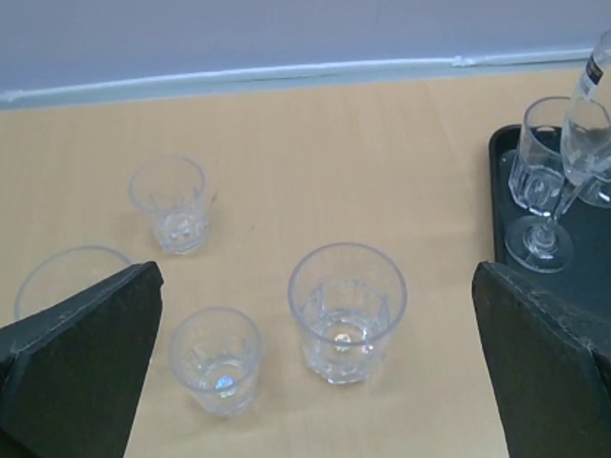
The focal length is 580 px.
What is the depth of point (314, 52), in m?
0.698
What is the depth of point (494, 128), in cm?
64.2
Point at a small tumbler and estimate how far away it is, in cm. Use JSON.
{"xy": [167, 187], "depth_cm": 50.7}
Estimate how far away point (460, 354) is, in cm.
46.9
